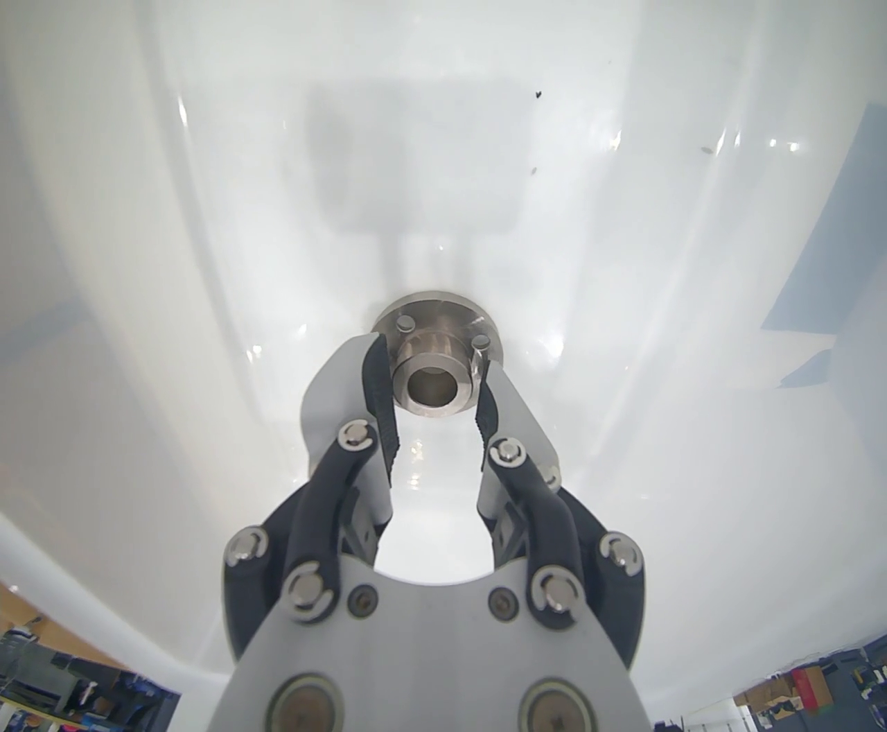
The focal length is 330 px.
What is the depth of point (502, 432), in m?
0.096
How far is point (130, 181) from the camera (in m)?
0.106
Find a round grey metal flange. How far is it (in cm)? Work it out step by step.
Position in the image: (441, 339)
Endpoints: (422, 291), (460, 410)
Size in the image = sqrt((460 - 422)**2 + (410 - 291)**2) = 125 px
True size ~ 4.8 cm
Distance = focal length * true size / size in the image = 330 * 4.8 / 125 = 12.7 cm
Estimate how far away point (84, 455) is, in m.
0.134
